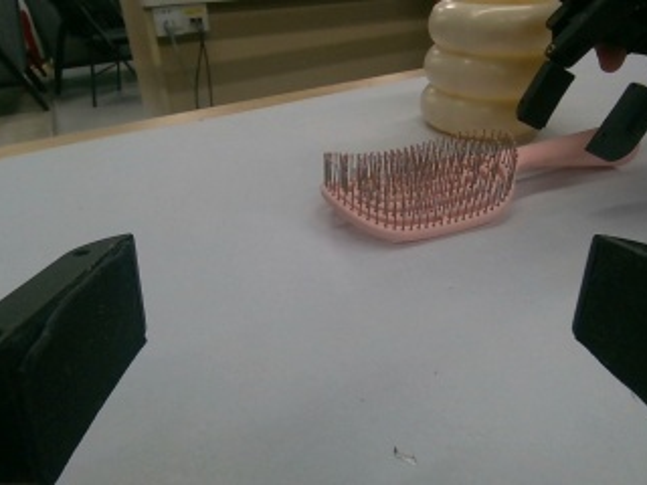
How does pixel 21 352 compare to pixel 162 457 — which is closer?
pixel 21 352

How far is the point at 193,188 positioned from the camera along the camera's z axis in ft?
1.032

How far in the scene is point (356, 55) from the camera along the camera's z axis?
1754 mm

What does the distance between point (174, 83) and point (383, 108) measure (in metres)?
1.257

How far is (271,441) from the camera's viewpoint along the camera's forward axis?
0.151 m

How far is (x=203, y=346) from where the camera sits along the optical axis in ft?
0.616

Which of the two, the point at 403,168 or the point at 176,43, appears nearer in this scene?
the point at 403,168

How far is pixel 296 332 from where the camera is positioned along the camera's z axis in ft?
0.636

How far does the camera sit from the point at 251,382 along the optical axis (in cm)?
17.2

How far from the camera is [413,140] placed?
0.376m

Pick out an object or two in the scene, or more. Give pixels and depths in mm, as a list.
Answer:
- brush (423, 186): 261 mm
- cup (480, 61): 331 mm

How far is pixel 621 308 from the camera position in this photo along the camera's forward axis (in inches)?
3.36

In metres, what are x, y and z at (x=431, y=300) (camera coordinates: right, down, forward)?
(0.051, 0.027, 0.210)

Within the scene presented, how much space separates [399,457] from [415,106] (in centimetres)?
37.7

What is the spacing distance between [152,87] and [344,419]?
67.53 inches

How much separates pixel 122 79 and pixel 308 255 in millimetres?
3617

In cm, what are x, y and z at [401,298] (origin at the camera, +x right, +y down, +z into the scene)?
(3.7, 2.7, 21.2)

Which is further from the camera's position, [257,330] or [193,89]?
[193,89]
